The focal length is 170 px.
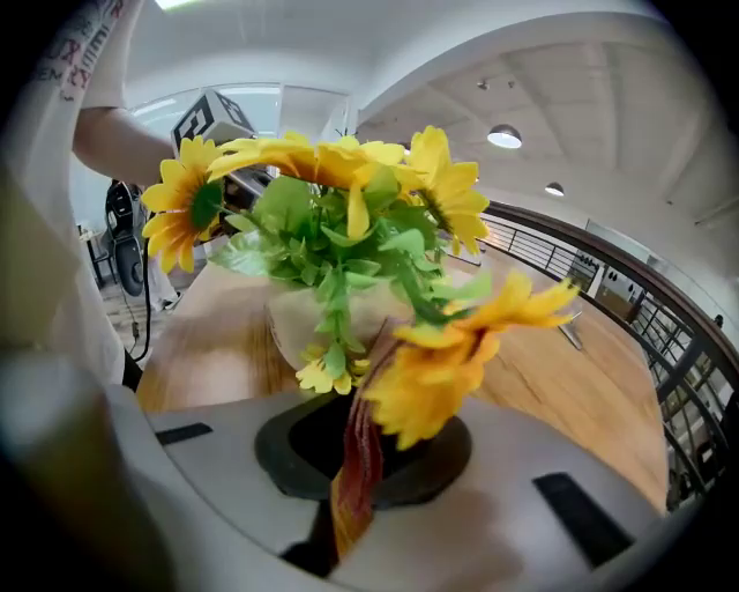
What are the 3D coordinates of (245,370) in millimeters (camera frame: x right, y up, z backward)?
(-100, -64, -115)

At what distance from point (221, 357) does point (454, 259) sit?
48.9cm

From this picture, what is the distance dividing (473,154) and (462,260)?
577.7 cm

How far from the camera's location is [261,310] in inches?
7.07

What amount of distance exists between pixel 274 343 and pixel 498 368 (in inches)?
8.49

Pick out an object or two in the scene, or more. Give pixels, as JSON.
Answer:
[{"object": "blurred bloom", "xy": [445, 371]}, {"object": "pot", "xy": [298, 330]}]

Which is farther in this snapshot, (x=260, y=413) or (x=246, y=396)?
(x=246, y=396)

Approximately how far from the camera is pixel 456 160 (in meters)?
4.252

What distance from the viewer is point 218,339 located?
0.133 m

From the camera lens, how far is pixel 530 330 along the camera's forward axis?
19.8cm

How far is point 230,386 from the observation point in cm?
10.0

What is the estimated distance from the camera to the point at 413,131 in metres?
3.566

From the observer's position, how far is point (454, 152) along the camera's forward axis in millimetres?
4027

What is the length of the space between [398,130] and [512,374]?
17.834 ft

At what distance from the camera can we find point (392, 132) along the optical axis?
3611mm

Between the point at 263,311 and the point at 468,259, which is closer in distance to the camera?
the point at 263,311

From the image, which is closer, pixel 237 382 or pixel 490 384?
pixel 237 382

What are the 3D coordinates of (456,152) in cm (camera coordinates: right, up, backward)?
(246.9, 399.1, -399.6)
